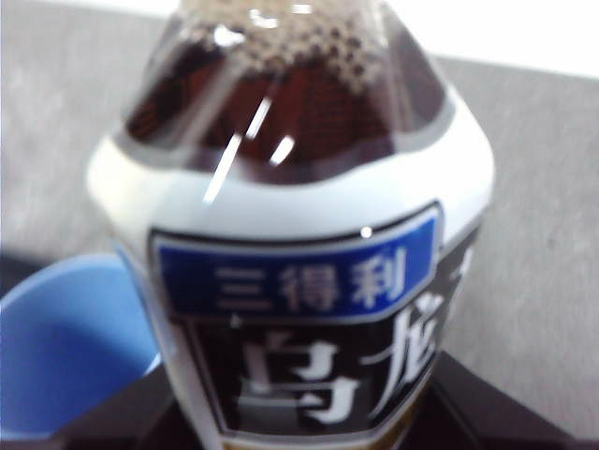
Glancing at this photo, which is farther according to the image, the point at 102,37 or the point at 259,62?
the point at 102,37

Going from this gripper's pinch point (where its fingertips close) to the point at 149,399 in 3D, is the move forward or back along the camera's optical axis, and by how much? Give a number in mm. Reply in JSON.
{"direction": "back", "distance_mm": 46}

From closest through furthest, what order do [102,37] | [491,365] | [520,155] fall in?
[491,365]
[520,155]
[102,37]

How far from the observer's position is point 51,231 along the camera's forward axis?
1.188ft

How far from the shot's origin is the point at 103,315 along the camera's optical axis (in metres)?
0.222

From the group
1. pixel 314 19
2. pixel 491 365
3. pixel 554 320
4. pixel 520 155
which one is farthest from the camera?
pixel 520 155

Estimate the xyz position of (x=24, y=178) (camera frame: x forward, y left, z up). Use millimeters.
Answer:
(404, 269, 43)

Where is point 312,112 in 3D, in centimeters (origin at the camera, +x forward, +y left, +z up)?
(9.2, -0.1, 2.4)

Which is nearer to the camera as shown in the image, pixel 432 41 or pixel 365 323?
pixel 365 323

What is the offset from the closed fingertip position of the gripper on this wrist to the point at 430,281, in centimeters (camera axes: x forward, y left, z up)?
(3.9, -4.7, 0.7)

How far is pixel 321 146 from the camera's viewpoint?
0.091m

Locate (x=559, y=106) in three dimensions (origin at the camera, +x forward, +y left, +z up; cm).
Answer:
(48.3, -28.7, 13.4)

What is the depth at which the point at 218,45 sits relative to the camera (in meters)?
0.085

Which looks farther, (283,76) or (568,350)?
(568,350)

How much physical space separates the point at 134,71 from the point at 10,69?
0.518ft

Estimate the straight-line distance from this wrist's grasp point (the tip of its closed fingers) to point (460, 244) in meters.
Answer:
0.110

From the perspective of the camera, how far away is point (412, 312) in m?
0.132

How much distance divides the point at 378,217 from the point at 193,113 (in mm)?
47

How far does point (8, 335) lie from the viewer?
0.186 meters

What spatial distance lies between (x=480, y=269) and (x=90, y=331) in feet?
0.911

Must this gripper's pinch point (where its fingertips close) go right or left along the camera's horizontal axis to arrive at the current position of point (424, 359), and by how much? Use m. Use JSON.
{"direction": "right", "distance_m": 0.025}

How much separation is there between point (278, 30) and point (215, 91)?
0.063ft

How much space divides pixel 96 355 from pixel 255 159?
0.210 meters

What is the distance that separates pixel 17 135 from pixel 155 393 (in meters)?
0.475

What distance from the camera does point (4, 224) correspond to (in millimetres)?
366

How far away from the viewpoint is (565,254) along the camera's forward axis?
34.8 cm

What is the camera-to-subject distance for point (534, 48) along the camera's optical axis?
503 mm
